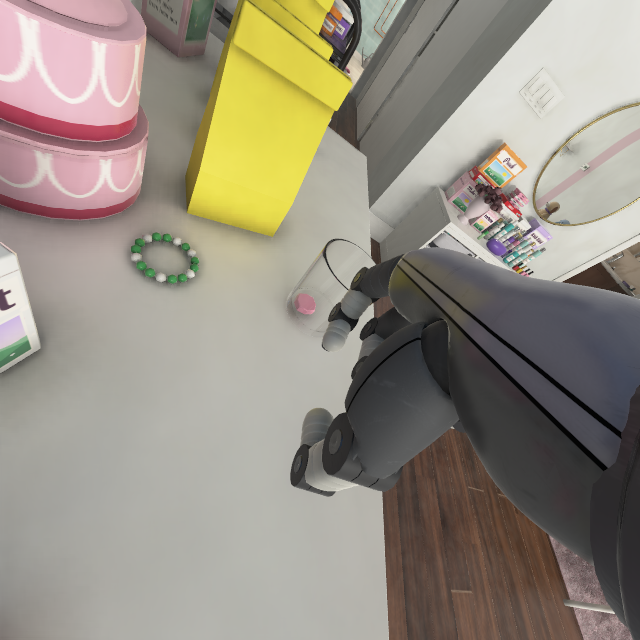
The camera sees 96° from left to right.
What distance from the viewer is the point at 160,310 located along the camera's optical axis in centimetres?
25.6

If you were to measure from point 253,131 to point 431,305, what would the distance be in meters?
0.291

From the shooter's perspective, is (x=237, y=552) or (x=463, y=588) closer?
(x=237, y=552)

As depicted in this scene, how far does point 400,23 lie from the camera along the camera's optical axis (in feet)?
11.850

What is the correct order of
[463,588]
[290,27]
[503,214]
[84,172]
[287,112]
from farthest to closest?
[503,214] → [463,588] → [290,27] → [287,112] → [84,172]

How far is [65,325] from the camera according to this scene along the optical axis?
211mm

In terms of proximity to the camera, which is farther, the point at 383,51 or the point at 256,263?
the point at 383,51

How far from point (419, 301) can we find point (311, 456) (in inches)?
2.85

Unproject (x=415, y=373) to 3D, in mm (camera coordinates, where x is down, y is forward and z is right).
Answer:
(14, 73, 24)

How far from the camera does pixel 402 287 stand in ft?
0.342

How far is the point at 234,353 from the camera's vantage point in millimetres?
275

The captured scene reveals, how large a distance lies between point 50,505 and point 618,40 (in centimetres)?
238.1

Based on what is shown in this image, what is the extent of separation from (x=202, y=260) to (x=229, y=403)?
157mm

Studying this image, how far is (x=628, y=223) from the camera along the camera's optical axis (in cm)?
199.2

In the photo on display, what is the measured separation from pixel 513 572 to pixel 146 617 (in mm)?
1822

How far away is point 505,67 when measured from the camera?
1.428 meters

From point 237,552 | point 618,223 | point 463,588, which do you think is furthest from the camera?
point 618,223

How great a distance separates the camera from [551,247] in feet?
7.176

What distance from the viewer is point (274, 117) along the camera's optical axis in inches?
11.18

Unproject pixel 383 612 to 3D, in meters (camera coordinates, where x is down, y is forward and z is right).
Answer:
(0.239, 0.234, 0.052)

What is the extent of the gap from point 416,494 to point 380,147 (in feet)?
8.702

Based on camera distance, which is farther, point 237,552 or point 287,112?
point 287,112

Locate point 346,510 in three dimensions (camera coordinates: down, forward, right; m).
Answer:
(0.172, 0.259, 0.024)
